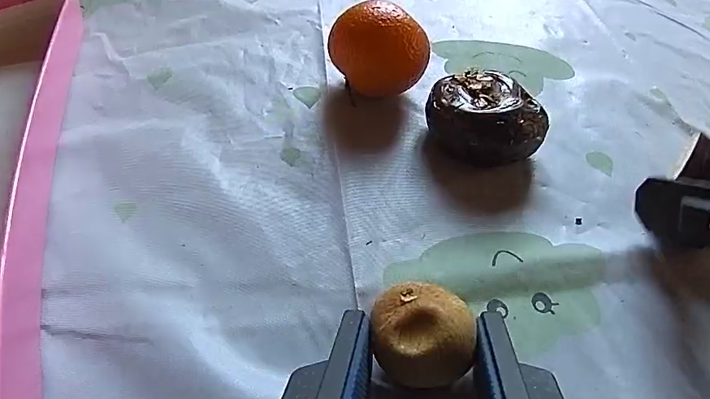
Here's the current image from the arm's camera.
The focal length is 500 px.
the small brown kiwi seen at column 423, row 335 ↔ the dark wrinkled fruit seen at column 487, row 114 distance	83 millimeters
breadth of the small brown kiwi seen at column 423, row 335	23 millimeters
deeper object, the dark wrinkled fruit seen at column 487, row 114 vs the small brown kiwi seen at column 423, row 335	the dark wrinkled fruit
depth reading for the pink-rimmed tray seen at column 25, row 211	105 millimeters
